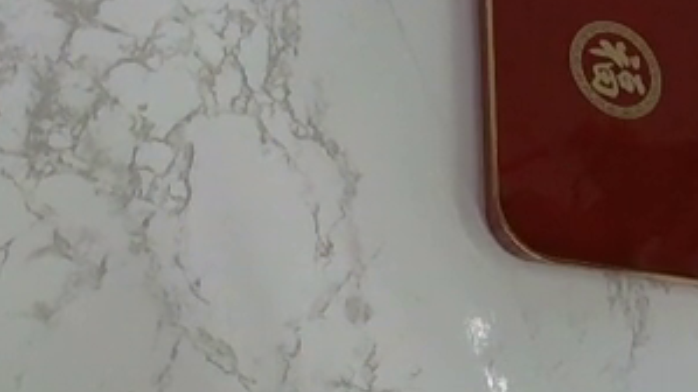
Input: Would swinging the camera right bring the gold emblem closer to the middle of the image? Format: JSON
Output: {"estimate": "yes"}
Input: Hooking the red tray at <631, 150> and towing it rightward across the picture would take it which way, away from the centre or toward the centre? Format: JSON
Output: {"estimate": "away from the centre"}
